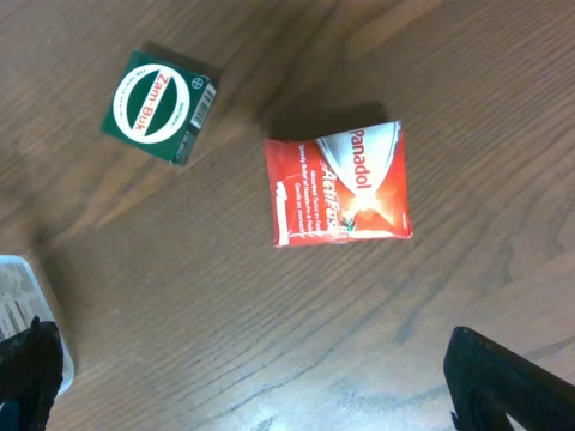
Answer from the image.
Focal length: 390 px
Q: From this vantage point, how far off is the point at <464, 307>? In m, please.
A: 0.259 metres.
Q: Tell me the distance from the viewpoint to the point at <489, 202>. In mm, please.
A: 261 millimetres.
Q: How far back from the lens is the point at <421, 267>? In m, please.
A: 0.262 metres.
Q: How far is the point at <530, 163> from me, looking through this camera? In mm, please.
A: 260 millimetres.
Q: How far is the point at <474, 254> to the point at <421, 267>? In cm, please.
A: 3.4 centimetres.
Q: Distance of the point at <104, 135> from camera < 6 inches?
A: No.
